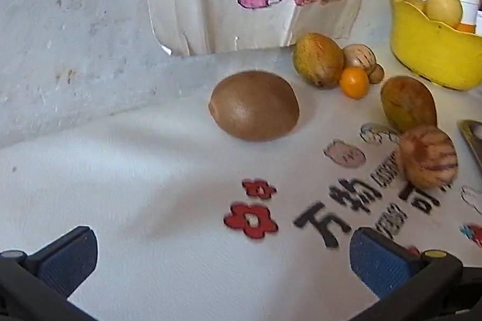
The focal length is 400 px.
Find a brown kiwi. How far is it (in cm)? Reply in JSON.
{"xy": [255, 106], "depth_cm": 27.1}
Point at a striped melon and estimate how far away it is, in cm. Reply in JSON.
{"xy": [428, 157], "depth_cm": 26.5}
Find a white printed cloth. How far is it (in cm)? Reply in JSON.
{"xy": [124, 192], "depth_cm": 21.9}
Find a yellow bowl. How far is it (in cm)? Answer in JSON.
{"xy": [442, 55], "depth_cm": 48.8}
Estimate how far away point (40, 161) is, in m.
0.219
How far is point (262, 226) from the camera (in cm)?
22.0
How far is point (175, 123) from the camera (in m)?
0.291
